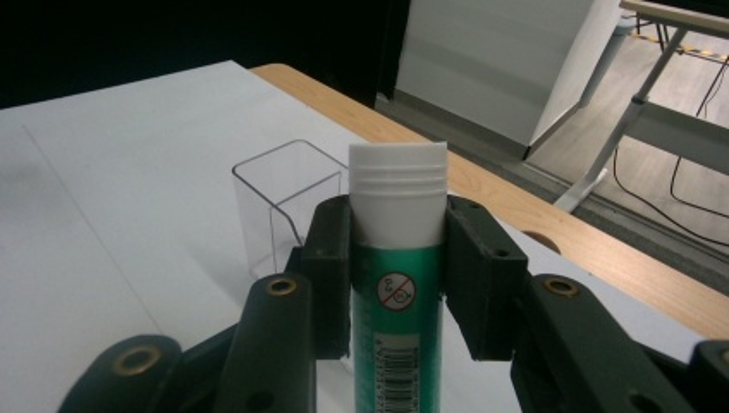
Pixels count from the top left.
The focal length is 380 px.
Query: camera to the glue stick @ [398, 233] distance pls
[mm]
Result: Somewhere near 89 mm.
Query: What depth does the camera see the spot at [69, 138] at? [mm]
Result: Close to 409 mm.
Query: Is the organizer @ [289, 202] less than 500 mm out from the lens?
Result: yep
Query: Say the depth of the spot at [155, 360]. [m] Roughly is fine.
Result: It's roughly 0.06 m from the lens.
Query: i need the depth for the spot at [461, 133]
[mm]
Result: Approximately 1854 mm.
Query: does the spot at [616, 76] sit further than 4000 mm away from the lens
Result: nope
